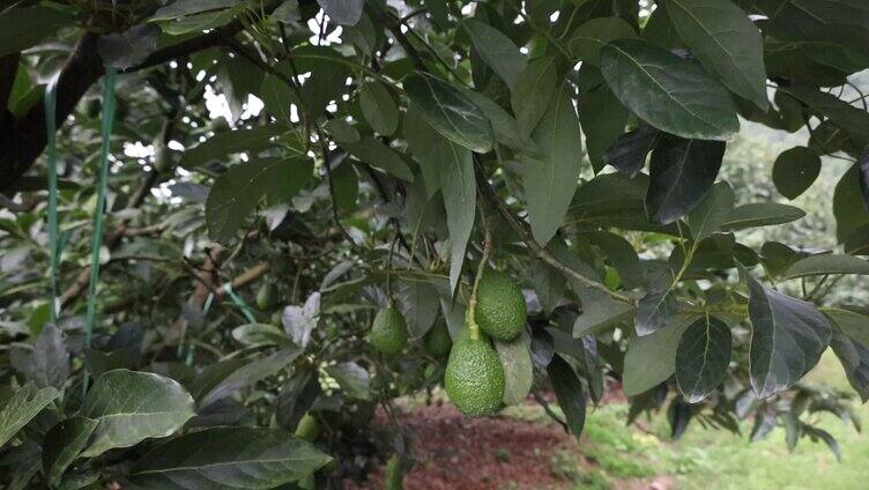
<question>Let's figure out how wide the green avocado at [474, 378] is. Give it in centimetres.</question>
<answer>6.8</answer>
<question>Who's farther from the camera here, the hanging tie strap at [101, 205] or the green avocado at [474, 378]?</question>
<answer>hanging tie strap</answer>
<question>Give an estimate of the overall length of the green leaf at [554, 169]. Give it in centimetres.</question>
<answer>18.0</answer>
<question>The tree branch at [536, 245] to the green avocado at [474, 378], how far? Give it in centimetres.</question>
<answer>19.3</answer>
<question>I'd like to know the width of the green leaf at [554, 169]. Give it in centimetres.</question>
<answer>6.7</answer>
